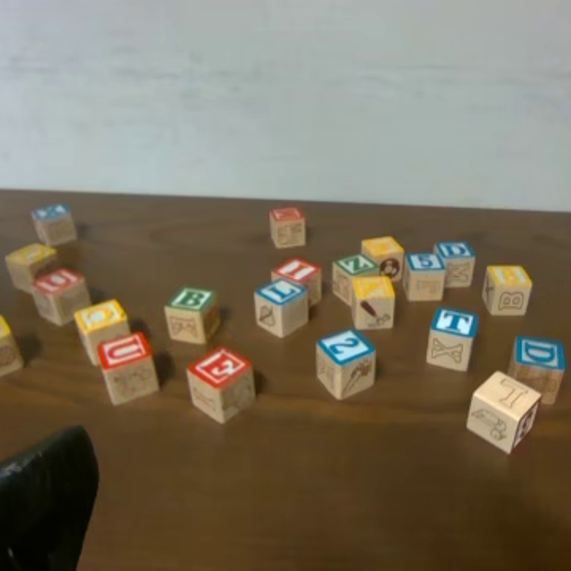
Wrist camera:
### How far to the side of the end effector does the red-lettered cube near (219, 375) lie? [cm] A rough figure will do. Just the number. Positive means right.
-8

### Tell me the gap between the fingertips and the yellow-topped cube near (103, 325). [cm] A rough figure will do. Just the number.
31

### remaining fingertip advance to the blue-lettered cube near (346, 354)? [cm] A rough figure will do. Just the number.
21

### Range to the red-lettered cube near (219, 375)? [cm] A rough figure will do. Just the number.
31

